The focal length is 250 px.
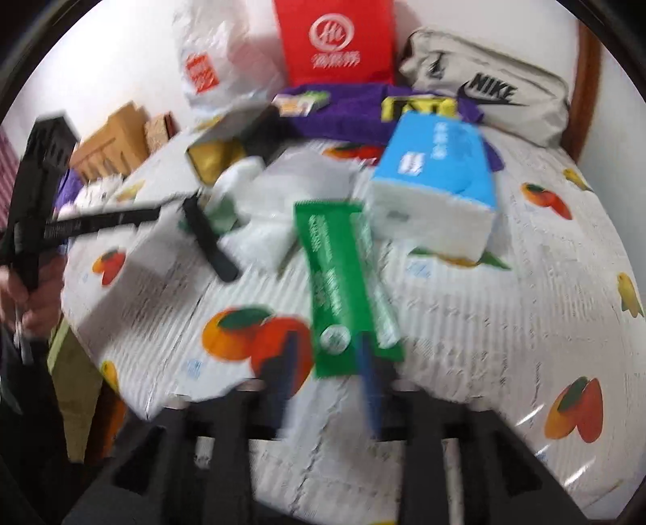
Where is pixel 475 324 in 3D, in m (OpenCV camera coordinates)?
(0.097, 0.033, 0.142)

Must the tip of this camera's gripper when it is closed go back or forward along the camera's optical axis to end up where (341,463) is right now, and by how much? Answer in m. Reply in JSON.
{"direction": "back", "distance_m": 0.024}

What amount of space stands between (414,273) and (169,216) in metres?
0.27

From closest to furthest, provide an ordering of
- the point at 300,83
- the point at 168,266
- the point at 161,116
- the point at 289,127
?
the point at 168,266 < the point at 289,127 < the point at 300,83 < the point at 161,116

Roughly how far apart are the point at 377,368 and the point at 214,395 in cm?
11.0

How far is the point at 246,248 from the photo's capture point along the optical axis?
0.18 m

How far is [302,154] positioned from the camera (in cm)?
22.2

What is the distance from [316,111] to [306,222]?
1.035 ft

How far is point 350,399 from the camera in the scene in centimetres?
12.7

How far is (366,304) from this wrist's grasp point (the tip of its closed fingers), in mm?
37

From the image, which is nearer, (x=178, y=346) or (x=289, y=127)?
(x=178, y=346)

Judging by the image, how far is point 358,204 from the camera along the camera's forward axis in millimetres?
181

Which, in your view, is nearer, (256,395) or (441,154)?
(256,395)

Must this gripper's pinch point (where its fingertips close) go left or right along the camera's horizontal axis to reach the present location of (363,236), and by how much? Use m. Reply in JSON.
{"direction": "right", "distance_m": 0.024}

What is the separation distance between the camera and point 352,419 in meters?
0.12

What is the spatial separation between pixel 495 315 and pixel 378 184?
12.0 centimetres

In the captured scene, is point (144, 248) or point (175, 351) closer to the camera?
point (175, 351)

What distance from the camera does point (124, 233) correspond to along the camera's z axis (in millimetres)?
252

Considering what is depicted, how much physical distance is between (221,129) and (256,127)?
43 millimetres

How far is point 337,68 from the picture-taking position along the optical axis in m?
0.38

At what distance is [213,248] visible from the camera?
19.3cm

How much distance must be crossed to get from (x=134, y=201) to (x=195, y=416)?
0.39 meters

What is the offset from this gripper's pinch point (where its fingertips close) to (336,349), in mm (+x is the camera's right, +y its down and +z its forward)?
(4, 8, 13)

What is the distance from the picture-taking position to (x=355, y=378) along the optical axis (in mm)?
134

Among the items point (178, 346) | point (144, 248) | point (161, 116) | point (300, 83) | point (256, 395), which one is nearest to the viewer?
point (256, 395)

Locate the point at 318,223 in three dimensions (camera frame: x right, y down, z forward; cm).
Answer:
(-0.7, -3.6, 17.5)

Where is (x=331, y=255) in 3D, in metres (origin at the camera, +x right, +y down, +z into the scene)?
(0.002, -0.013, 0.167)
